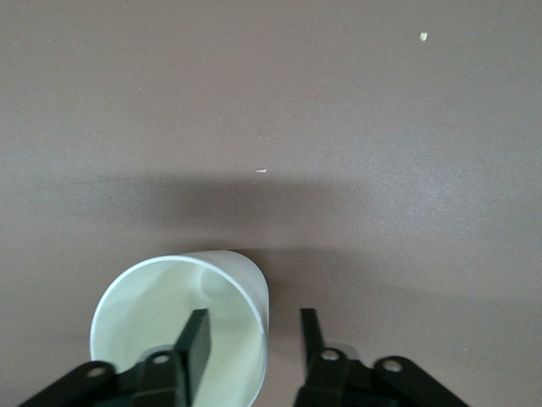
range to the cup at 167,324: 195 millimetres
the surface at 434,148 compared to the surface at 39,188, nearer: The surface at 434,148
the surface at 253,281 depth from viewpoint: 175 millimetres
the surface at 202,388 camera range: 167 millimetres
